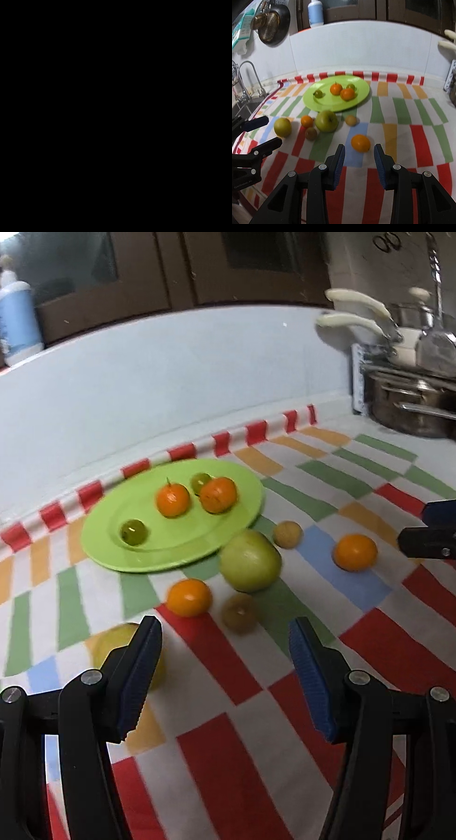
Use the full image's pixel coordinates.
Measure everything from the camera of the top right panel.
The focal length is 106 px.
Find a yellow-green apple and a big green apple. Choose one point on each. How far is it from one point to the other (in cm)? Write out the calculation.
Yellow-green apple: at (282, 127), depth ≈ 19.6 cm
Big green apple: at (326, 120), depth ≈ 20.5 cm
Difference in the image plane ≈ 11.3 cm
Depth difference = 20.5 - 19.6 = 0.9 cm
Distance = √(difference in the image plane² + depth difference²) = √(11.3² + 0.9²) = 11.3 cm
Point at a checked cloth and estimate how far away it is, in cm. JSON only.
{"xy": [401, 137], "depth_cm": 21.5}
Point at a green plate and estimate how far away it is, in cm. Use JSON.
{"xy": [361, 86], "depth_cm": 34.5}
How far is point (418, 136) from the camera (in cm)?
21.4
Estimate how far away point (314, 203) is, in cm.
4.0
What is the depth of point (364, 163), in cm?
18.0
